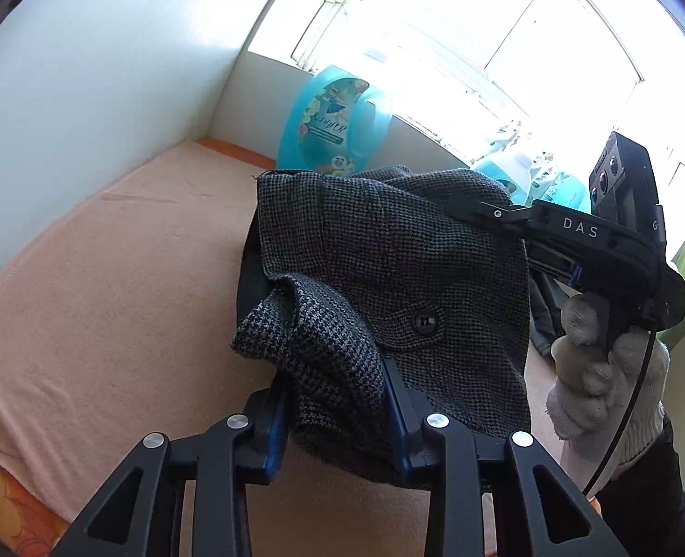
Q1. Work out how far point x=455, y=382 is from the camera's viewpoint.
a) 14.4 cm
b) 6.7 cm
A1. a)

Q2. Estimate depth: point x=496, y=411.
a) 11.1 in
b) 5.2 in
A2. b)

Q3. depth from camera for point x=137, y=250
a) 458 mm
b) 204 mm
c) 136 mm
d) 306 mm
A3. b)

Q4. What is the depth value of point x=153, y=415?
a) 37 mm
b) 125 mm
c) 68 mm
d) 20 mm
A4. b)

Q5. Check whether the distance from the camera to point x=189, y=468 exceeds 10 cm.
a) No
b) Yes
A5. a)

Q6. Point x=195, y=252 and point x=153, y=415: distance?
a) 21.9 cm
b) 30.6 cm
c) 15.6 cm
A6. c)

